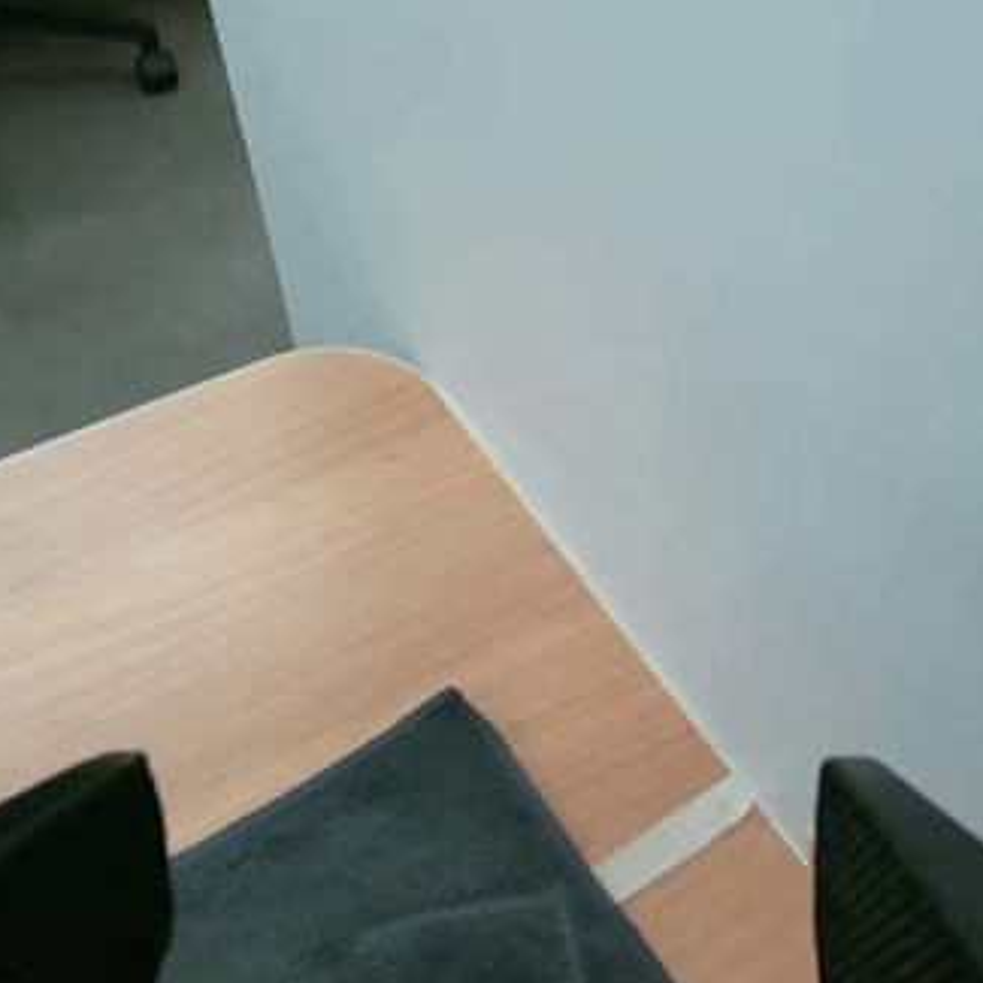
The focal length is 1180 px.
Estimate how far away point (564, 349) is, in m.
0.291
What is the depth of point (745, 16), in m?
0.176
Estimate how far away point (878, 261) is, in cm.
17.5
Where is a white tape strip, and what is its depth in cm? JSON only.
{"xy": [724, 803], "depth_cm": 31.0}
